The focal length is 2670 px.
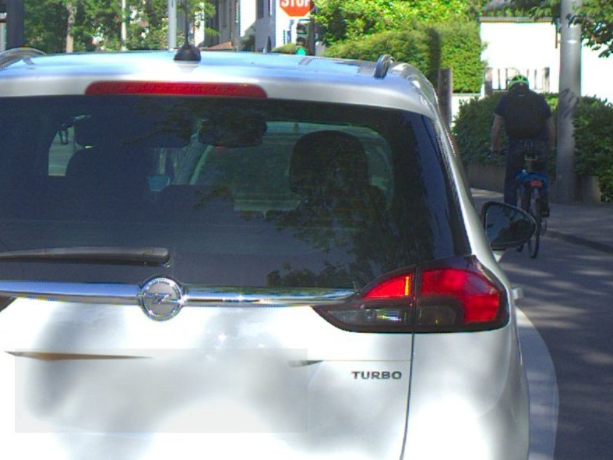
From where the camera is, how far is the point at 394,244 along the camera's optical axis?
643cm

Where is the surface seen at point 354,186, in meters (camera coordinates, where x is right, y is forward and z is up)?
(0.11, 6.45, 0.10)

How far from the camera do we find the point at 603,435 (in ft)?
41.0

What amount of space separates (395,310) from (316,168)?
40 cm

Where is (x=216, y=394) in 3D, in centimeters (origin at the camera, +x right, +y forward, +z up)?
(-22, 651, -40)

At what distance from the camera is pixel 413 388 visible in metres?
6.45

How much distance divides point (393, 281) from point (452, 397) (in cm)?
31

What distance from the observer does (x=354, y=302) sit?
6.49 m

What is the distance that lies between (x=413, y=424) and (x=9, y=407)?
38.3 inches

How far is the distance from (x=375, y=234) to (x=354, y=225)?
0.22ft

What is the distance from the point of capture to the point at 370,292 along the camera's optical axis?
21.1 feet

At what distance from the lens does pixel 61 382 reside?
6.45 metres

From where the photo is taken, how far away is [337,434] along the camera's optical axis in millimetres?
6434

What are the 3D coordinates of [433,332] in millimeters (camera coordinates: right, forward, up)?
(308, 6569, -248)

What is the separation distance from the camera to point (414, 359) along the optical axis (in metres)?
6.43

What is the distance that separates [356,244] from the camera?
21.2 feet

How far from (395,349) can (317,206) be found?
39cm
